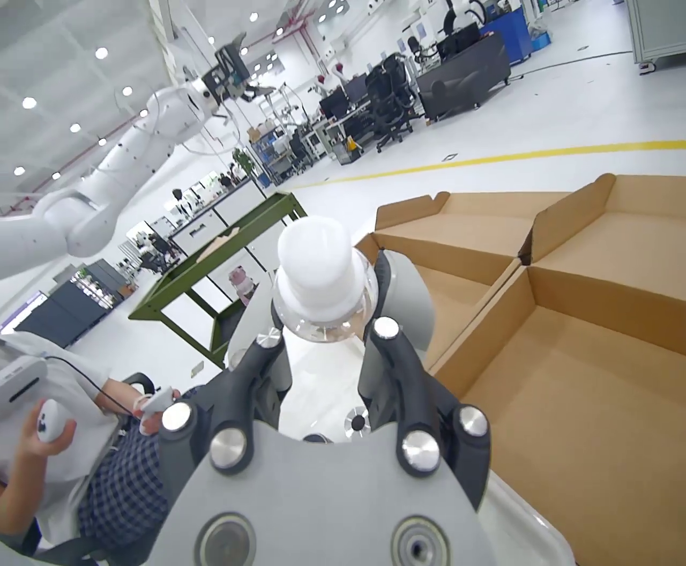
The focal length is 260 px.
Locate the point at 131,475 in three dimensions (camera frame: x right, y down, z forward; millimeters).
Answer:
(-417, 431, 496)

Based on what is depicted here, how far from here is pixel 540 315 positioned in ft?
0.988

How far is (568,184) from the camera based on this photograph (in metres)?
1.280

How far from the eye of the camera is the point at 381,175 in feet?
10.567

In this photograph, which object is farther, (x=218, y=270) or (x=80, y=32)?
(x=80, y=32)

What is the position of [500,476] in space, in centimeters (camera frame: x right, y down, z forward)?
(15.8, 19.3, 22.0)

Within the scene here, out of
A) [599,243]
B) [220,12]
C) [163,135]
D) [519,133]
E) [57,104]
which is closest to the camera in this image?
[599,243]

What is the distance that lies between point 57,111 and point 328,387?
7782mm

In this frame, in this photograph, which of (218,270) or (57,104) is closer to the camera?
(218,270)

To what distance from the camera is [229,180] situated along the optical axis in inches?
236.15

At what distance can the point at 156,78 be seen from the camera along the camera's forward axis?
18.941ft

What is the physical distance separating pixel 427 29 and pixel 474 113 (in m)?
1.517

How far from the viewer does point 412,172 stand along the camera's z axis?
269.7 centimetres

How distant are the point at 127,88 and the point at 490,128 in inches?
291.91

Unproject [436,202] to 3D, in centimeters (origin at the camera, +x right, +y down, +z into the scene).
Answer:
(26.0, -16.9, 63.0)

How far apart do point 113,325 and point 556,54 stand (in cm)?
829.5

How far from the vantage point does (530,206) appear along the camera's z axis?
0.467 meters

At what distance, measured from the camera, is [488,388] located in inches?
11.07

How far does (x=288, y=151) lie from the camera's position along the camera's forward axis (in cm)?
622.0

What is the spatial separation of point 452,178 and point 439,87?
213.3 cm

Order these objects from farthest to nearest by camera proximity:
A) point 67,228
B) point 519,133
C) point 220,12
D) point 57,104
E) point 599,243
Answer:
point 220,12
point 57,104
point 519,133
point 67,228
point 599,243

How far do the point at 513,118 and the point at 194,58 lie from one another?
18.394 ft

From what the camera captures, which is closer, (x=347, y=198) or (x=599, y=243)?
(x=599, y=243)
